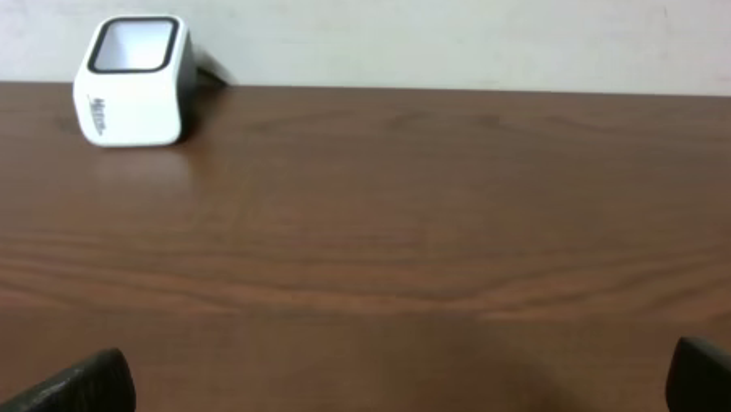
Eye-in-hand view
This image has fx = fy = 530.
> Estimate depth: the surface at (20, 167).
455 mm, roughly.
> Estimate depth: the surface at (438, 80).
580 mm, roughly.
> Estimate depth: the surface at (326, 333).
299 mm, roughly.
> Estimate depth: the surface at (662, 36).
538 mm, roughly.
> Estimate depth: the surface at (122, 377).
93 mm, roughly.
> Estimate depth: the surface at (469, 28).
547 mm, roughly.
